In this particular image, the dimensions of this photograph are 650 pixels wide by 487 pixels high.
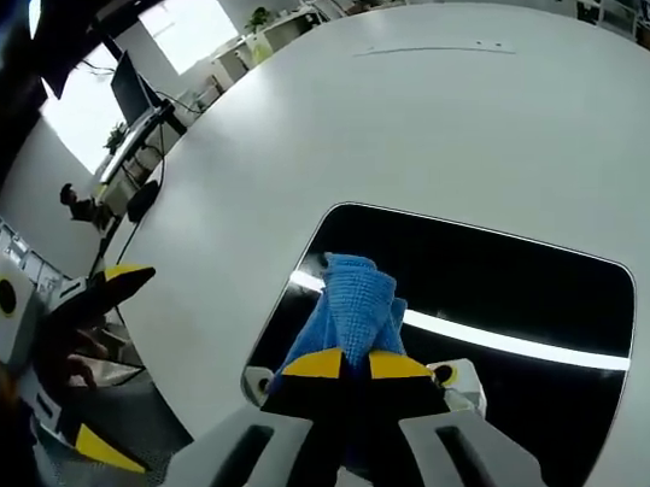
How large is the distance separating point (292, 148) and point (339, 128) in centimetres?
5.8

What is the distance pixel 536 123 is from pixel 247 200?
29.9 centimetres

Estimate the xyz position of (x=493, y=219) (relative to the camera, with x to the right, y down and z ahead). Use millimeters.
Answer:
(107, -14, 135)

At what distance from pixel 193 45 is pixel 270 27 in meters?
1.665

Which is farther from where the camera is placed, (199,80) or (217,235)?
(199,80)

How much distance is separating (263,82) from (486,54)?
48.4cm

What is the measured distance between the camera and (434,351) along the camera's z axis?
0.373ft

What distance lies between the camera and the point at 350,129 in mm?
245

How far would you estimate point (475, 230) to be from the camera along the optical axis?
0.444 ft

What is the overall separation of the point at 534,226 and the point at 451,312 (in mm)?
81

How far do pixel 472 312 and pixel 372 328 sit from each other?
0.060 metres

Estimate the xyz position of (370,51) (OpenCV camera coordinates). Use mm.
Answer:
(81, -362, 371)

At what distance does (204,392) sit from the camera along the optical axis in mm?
163

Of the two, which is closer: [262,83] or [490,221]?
[490,221]

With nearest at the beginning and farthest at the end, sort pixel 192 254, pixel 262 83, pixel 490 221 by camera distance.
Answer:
1. pixel 490 221
2. pixel 192 254
3. pixel 262 83

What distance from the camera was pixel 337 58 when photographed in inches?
16.02

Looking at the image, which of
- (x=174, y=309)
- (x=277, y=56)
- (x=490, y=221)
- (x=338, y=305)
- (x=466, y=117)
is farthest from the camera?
(x=277, y=56)

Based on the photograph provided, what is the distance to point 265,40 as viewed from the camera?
8.715 feet

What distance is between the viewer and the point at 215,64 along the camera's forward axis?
3261 mm

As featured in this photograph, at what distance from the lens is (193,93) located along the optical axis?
11.329 ft

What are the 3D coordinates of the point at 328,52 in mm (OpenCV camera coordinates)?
(1, -435, 459)

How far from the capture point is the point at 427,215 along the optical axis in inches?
6.14

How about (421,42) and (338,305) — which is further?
(421,42)
